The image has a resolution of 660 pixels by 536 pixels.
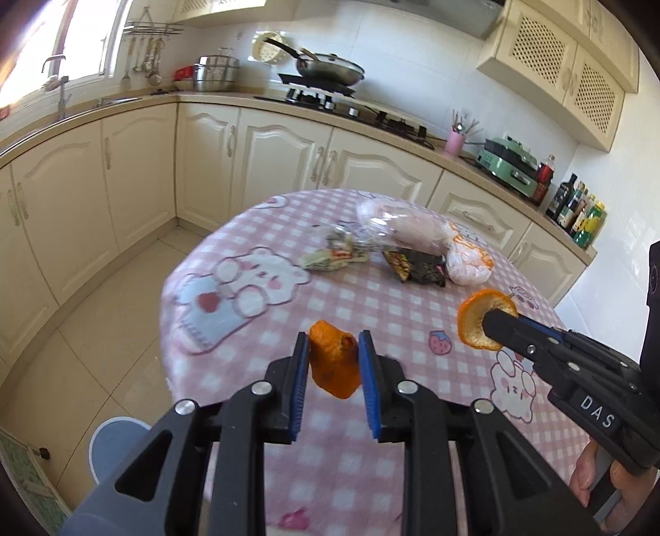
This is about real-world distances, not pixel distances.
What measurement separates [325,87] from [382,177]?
1.605 feet

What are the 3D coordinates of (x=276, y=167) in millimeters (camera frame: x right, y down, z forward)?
(-224, -434, 936)

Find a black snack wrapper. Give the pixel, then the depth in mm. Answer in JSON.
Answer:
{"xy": [416, 267], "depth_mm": 287}

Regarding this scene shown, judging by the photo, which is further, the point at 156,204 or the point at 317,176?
the point at 156,204

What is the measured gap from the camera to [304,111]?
76.8cm

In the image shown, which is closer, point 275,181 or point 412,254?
point 412,254

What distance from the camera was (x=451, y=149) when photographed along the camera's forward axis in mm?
1019

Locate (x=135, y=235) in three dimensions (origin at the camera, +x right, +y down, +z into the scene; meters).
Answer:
(-1.002, -0.204, 0.991)

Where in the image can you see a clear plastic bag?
(399, 226)

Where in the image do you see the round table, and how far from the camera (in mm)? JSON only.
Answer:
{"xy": [371, 453], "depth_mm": 129}

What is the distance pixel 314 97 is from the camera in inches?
37.32

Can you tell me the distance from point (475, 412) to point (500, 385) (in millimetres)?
187

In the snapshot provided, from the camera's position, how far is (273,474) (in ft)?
0.348

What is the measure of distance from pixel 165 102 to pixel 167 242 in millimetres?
764

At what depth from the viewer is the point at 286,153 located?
888mm

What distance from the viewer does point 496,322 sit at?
127 millimetres

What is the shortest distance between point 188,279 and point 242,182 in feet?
3.150

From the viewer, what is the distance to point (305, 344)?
0.368 ft

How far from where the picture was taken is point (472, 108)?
974mm

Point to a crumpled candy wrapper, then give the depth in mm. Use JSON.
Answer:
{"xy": [331, 260], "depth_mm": 240}

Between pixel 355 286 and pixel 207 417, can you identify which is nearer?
pixel 207 417
